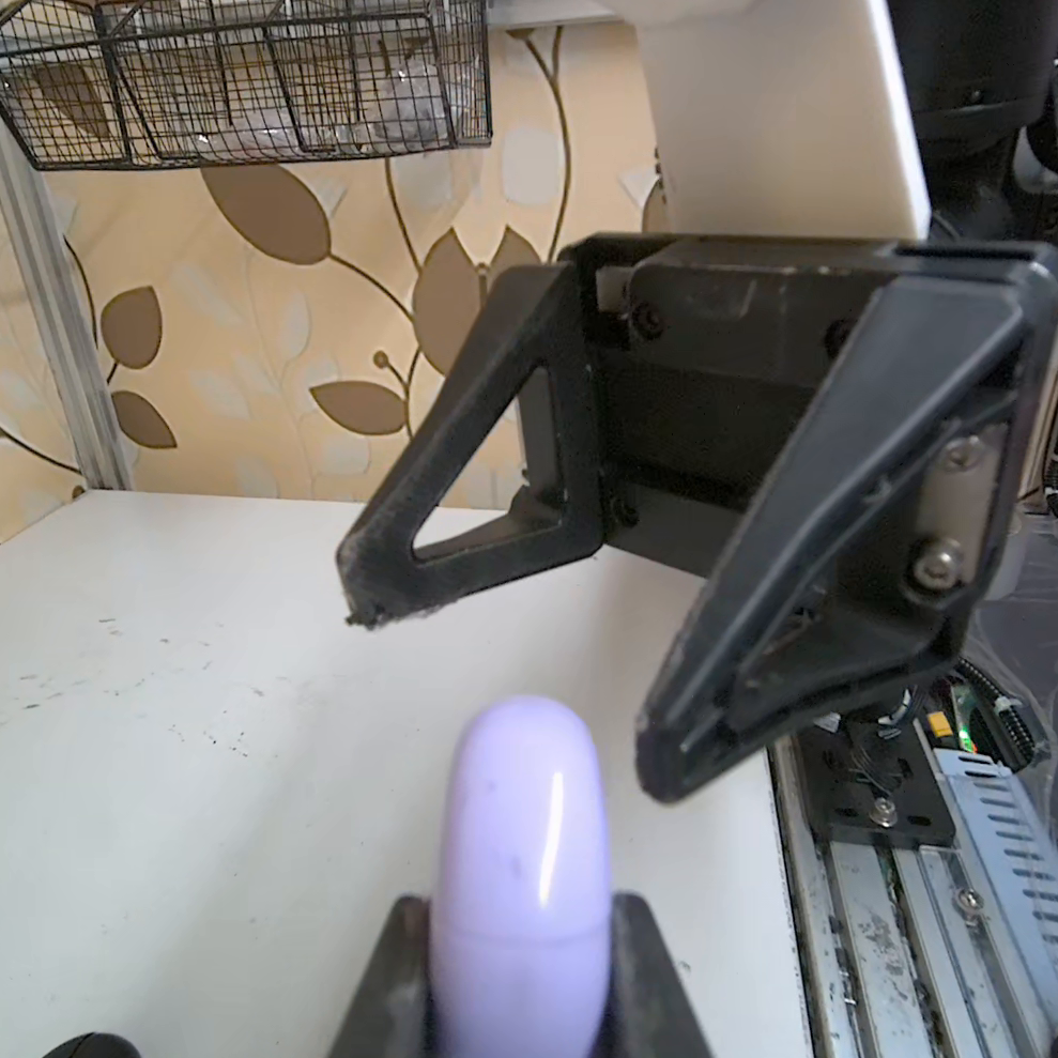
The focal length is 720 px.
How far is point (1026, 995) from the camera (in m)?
0.30
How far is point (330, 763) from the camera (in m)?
0.43
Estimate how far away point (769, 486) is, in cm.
9.7
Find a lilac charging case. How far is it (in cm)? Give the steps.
Location: (525, 889)
Endpoints: (431, 924), (608, 928)
Apparent size = √((608 − 431)² + (928 − 924)²) = 177 px
Actual size ≈ 1.9 cm
Depth = focal length × actual size / apparent size = 720 × 1.9 / 177 = 7.7 cm
